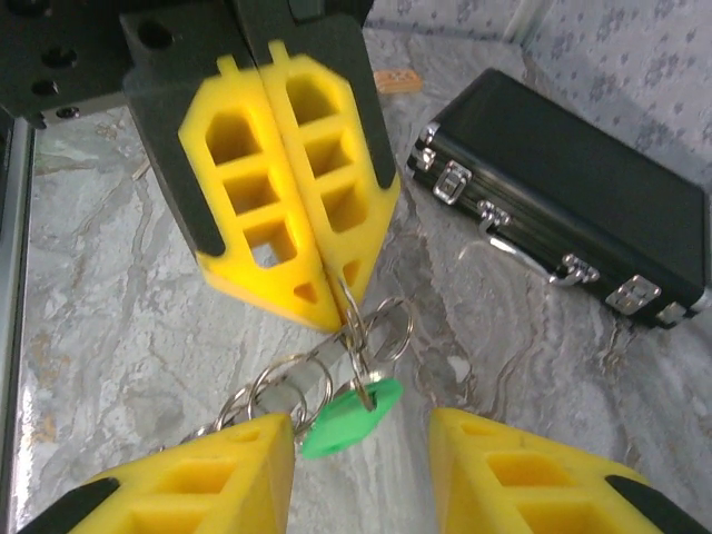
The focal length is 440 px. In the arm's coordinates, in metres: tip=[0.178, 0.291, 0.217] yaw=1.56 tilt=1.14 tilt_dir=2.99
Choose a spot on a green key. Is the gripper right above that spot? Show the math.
Green key: at (345, 422)
Going straight down, the gripper lands: below the picture
Error right in the picture ≈ 0.001 m
Error up in the picture ≈ 0.010 m
Picture right, in the arm's axes = (cos(yaw), sin(yaw)) = (cos(1.56), sin(1.56)) = (0.011, 1.000)
Picture up, in the arm's axes = (-sin(yaw), cos(yaw)) = (-1.000, 0.011)
Move = error right · picture right + error up · picture up = 0.001 · (0.011, 1.000) + 0.010 · (-1.000, 0.011) = (-0.010, 0.001) m
Goal = tip + move = (0.178, 0.291) + (-0.010, 0.001) = (0.168, 0.292) m
Length of the move = √((-0.010)² + 0.001²) = 0.010 m
Lined up (within 0.02 m)? 0.010 < 0.02, so yes
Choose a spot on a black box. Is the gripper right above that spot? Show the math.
Black box: at (560, 195)
Going straight down, the gripper lands: below the picture
Error right in the picture ≈ 0.230 m
Error up in the picture ≈ 0.270 m
Picture right, in the arm's axes = (cos(yaw), sin(yaw)) = (cos(1.56), sin(1.56)) = (0.011, 1.000)
Picture up, in the arm's axes = (-sin(yaw), cos(yaw)) = (-1.000, 0.011)
Move = error right · picture right + error up · picture up = 0.230 · (0.011, 1.000) + 0.270 · (-1.000, 0.011) = (-0.267, 0.233) m
Goal = tip + move = (0.178, 0.291) + (-0.267, 0.233) = (-0.089, 0.524) m
Length of the move = √((-0.267)² + 0.233²) = 0.354 m
Lined up (within 0.02 m)? 0.354 ≥ 0.02, so no
